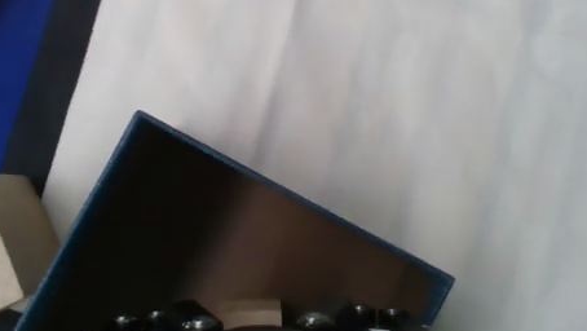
How far off is the spot at pixel 255,309 from whoever took this picture, in centimetres? No need to be exact.
Answer:
approximately 29cm
What's the camera's distance to the spot at pixel 212,115, in centimetres? No need to be exact.
Answer:
approximately 31cm
How far is the spot at pixel 532,188 from me, looking through this camera, in centimetres? No need to be exact.
Answer:
approximately 31cm
Determine whether the spot at pixel 326,192 is positioned at a distance of less than 45cm from the camera. Reply YES or NO.
Answer:
YES
